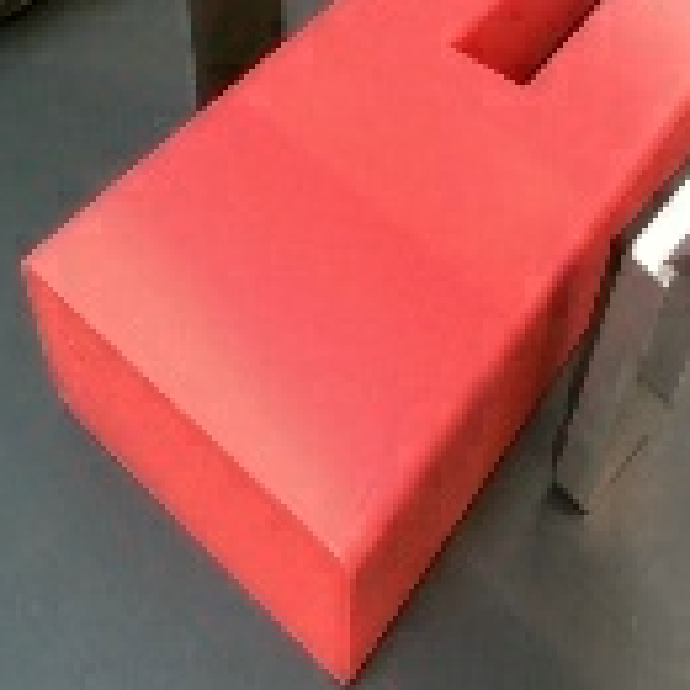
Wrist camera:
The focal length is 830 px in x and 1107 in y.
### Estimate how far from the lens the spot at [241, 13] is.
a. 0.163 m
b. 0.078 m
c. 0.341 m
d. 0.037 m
a

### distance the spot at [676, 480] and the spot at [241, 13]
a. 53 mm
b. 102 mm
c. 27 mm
b

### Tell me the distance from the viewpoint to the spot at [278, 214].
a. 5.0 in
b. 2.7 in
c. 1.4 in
a

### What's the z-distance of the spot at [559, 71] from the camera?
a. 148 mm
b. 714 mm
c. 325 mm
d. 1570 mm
a

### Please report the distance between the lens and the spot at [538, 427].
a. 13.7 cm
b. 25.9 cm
a

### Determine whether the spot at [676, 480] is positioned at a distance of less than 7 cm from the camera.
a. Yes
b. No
b

